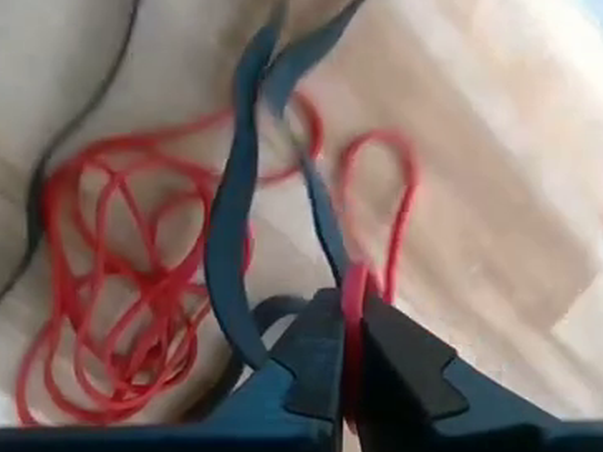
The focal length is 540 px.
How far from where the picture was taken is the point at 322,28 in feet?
0.537

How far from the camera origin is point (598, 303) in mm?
225

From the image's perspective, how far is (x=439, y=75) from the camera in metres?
0.180

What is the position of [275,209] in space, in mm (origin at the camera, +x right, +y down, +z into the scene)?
(-8, -5, 170)

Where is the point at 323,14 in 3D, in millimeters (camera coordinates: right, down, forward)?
(7, -65, 163)

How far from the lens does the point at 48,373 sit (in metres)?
0.152

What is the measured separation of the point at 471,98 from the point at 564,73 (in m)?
0.041

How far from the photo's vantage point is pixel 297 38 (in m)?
0.161

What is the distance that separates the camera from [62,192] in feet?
0.481

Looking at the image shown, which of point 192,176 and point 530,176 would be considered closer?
point 192,176

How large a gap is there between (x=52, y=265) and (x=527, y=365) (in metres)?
0.181

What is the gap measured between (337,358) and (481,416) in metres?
0.021

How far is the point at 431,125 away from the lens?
183 millimetres

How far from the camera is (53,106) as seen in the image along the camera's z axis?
0.143m

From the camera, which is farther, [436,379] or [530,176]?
[530,176]

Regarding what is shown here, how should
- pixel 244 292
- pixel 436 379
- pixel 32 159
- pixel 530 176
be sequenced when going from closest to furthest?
pixel 436 379
pixel 32 159
pixel 244 292
pixel 530 176

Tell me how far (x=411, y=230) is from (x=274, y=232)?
5.0cm
